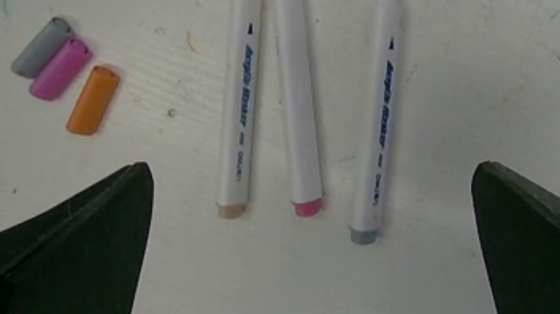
gap fingertips the purple cap at column 73, row 56: 16.8cm
forward TCP travel left to the pen at column 379, row 92: 6.9cm
lateral correction for the pen at column 379, row 92: right
lateral move to align with the orange cap at column 102, row 84: left 9.2cm
the orange cap at column 102, row 84 camera depth: 27.2cm
